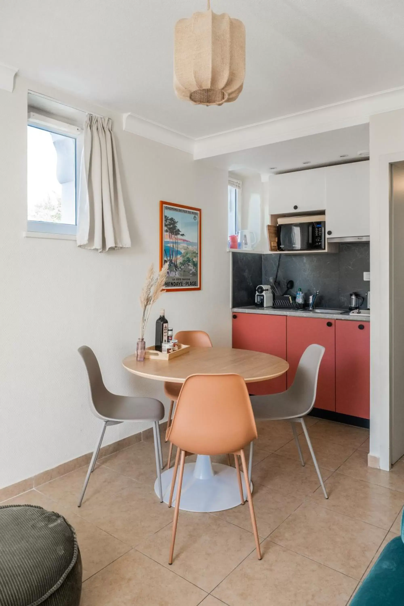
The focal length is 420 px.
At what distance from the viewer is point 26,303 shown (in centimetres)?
259

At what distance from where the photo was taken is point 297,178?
415cm

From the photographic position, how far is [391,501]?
2.44 m

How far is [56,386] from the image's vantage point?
2766 millimetres

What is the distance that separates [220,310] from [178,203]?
1.16 meters

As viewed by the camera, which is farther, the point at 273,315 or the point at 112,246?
the point at 273,315

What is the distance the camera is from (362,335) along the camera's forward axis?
11.6ft

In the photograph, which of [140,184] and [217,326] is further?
[217,326]

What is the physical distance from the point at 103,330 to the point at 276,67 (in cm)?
205

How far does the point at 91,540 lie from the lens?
2104 millimetres

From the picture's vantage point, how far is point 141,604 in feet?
5.55

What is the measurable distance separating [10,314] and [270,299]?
278 cm

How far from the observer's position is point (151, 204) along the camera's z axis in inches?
135

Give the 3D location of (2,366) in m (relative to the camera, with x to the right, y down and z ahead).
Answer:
(-1.18, 0.37, 2.47)

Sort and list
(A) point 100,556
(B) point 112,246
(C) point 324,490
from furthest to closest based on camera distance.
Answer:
1. (B) point 112,246
2. (C) point 324,490
3. (A) point 100,556

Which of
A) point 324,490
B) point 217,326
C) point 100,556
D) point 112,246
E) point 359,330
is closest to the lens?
point 100,556

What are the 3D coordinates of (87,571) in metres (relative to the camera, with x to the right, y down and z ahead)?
(-0.51, 1.20, 1.89)

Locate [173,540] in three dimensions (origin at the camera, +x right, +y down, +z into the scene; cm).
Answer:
(-13, 109, 192)

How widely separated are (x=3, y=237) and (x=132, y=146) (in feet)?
4.29

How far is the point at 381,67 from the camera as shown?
2.46 metres

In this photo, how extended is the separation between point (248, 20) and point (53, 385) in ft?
7.71

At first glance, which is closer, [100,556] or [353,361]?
[100,556]

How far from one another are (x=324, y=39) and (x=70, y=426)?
277cm
